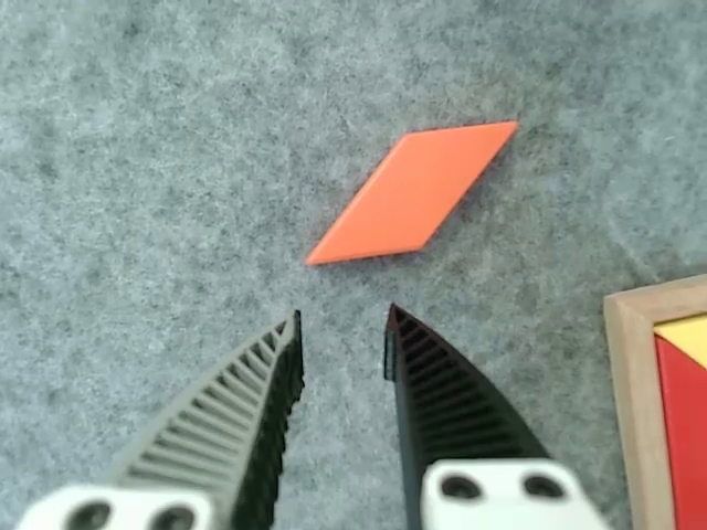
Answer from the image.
<question>Depth reading at the point at (350, 493) in mm?</question>
<answer>166</answer>
<question>Has the tray at (626, 375) got more than 300 millimeters of space between it and the camera? True or false?</question>
<answer>false</answer>
<question>Quick sanity check: the orange parallelogram at (411, 193) more than 400 millimeters out from the camera? True or false?</question>
<answer>false</answer>
<question>From the camera's point of view, is the point at (476, 222) more than 200 millimeters away? True or false?</question>
<answer>false</answer>
<question>What's the camera depth reading for the point at (457, 161) in mm?</question>
<answer>149</answer>
<question>Next, the distance between the orange parallelogram at (411, 193) and the tray at (626, 375). I need it in mm.</question>
<answer>92</answer>
<question>How far back from the lens is the point at (471, 348) in mm?</question>
<answer>163</answer>
